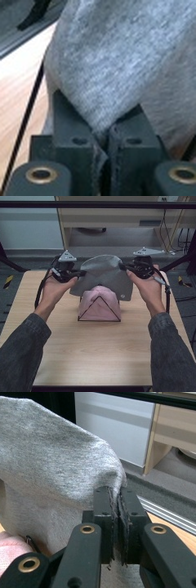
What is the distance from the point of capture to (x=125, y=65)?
9.7 centimetres

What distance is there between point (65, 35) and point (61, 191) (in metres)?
0.042

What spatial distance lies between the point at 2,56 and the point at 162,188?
50.37 inches

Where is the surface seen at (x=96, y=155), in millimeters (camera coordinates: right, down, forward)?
(-1, 13, 90)

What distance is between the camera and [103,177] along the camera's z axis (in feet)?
0.314

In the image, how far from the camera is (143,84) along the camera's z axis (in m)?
0.099

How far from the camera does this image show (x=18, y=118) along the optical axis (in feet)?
1.286

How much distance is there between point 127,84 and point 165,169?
0.028 metres

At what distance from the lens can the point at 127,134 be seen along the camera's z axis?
8.9 centimetres

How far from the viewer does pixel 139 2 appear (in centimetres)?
9.6

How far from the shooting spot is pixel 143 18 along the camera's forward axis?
0.096 meters

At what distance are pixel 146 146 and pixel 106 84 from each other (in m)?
0.020

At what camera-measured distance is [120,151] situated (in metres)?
0.085

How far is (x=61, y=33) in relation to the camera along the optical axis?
9.6 cm

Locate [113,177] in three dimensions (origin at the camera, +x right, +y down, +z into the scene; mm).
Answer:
(3, 18, 89)

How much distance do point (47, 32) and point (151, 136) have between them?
1.365 feet

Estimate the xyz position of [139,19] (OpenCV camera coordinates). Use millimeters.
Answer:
(10, -20, 96)
